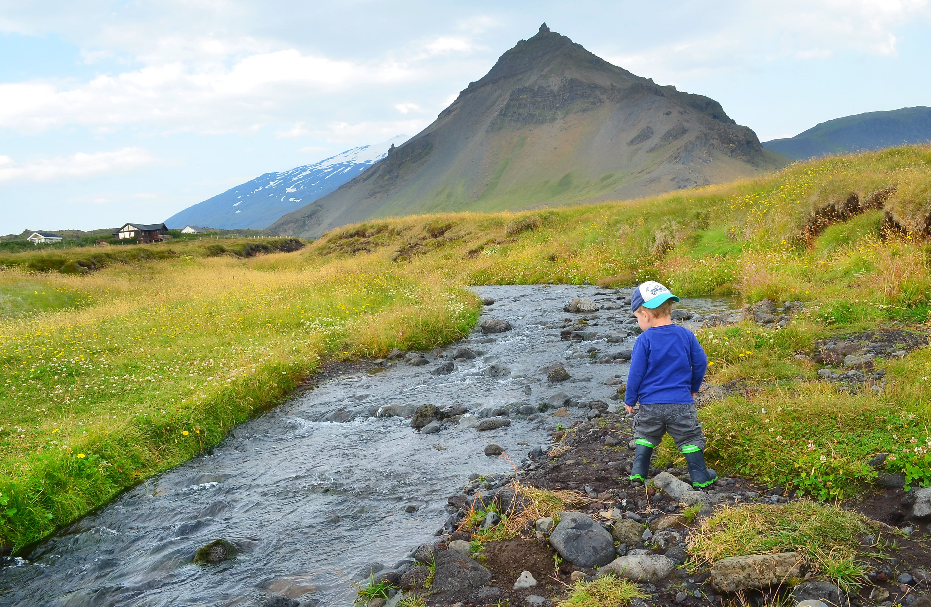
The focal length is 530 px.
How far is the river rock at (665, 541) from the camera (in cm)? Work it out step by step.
Edge pixels: (653, 545), (679, 533)
Real size ≈ 25.6 cm
Apparent size = √((679 − 653)² + (545 − 533)²) = 29 px
Distance = focal length × real size / apparent size = 530 × 25.6 / 29 = 467.9 cm
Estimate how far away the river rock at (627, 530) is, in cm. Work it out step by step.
Edge pixels: (610, 532), (643, 532)
Real size ≈ 30.4 cm
Apparent size = 643 − 610 = 33 px
Distance = focal length × real size / apparent size = 530 × 30.4 / 33 = 488.2 cm
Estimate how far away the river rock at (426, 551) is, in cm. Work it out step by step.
Edge pixels: (414, 549), (439, 549)
Real size ≈ 24.7 cm
Apparent size = 439 − 414 = 25 px
Distance = focal length × real size / apparent size = 530 × 24.7 / 25 = 523.6 cm
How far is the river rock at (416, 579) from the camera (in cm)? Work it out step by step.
Edge pixels: (401, 576), (428, 576)
Real size ≈ 24.8 cm
Apparent size = 428 − 401 = 27 px
Distance = focal length × real size / apparent size = 530 × 24.8 / 27 = 486.8 cm
